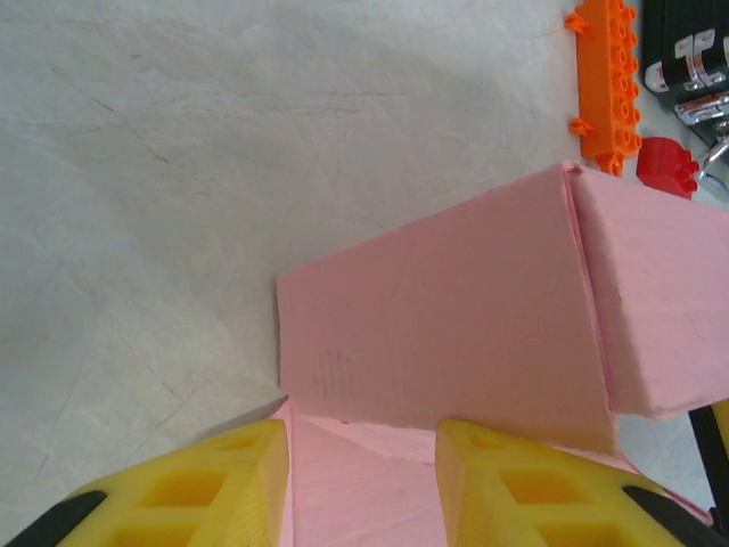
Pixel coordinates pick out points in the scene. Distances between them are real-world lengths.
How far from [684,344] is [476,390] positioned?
35 millimetres

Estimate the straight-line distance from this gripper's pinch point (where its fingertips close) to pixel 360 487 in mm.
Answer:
83

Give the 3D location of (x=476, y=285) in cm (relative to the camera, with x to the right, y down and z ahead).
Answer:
(2.2, 0.2, 8.4)

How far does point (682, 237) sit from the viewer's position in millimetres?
85

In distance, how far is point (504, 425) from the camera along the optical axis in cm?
8.1

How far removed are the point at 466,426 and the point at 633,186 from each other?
0.053m

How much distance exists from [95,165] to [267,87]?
61 millimetres

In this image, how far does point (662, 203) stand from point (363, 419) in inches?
3.19

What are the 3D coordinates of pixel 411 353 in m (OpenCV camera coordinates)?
(0.012, 0.017, 0.098)

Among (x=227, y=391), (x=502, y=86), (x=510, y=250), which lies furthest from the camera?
(x=502, y=86)

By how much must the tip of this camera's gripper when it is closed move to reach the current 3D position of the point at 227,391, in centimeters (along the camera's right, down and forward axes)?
(-4.1, 0.1, 4.6)

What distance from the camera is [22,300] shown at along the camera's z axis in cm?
10.9

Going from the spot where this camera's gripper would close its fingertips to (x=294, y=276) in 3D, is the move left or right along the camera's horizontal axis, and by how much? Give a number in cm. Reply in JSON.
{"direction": "left", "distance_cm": 2.0}

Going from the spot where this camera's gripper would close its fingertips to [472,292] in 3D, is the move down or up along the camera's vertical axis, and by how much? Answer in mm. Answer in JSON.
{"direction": "up", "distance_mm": 32}

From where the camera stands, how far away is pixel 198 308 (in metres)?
0.135

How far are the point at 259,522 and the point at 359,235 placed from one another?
0.116 metres

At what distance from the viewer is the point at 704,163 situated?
374mm

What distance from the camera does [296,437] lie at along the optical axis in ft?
0.497

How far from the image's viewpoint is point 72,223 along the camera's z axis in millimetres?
116

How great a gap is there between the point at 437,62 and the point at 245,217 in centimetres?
12.1

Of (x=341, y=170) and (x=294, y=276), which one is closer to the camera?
(x=294, y=276)

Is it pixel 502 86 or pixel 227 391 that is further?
pixel 502 86

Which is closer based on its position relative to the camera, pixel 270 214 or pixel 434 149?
pixel 270 214

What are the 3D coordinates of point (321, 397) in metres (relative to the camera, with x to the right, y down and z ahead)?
(-0.010, 0.035, 0.129)

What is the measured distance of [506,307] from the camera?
0.079m

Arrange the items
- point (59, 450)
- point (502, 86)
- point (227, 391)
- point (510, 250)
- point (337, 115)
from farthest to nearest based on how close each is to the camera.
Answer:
1. point (502, 86)
2. point (337, 115)
3. point (227, 391)
4. point (59, 450)
5. point (510, 250)

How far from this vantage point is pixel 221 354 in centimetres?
13.8
